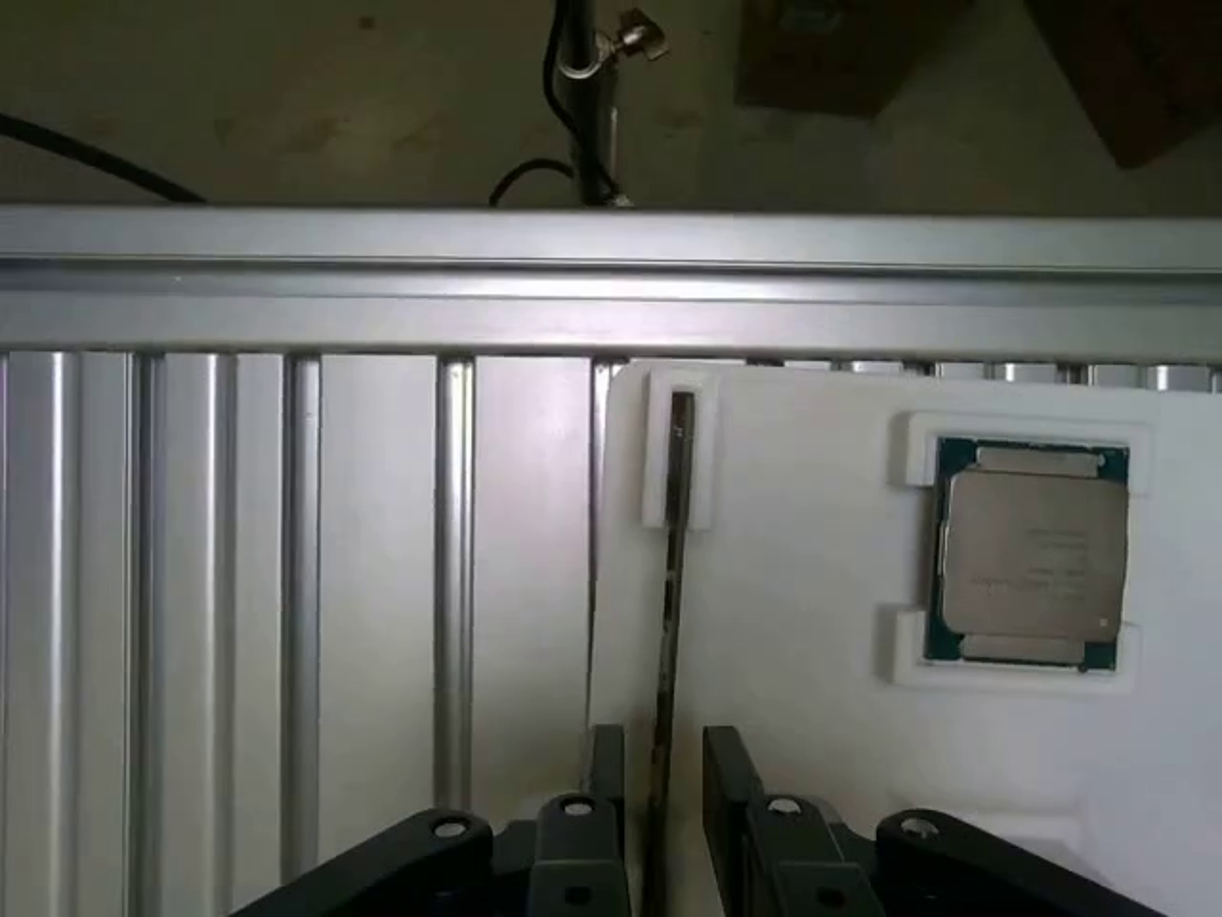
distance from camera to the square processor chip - 172 millimeters
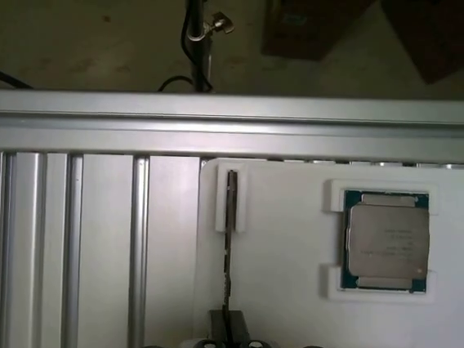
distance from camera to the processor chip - 169 millimeters
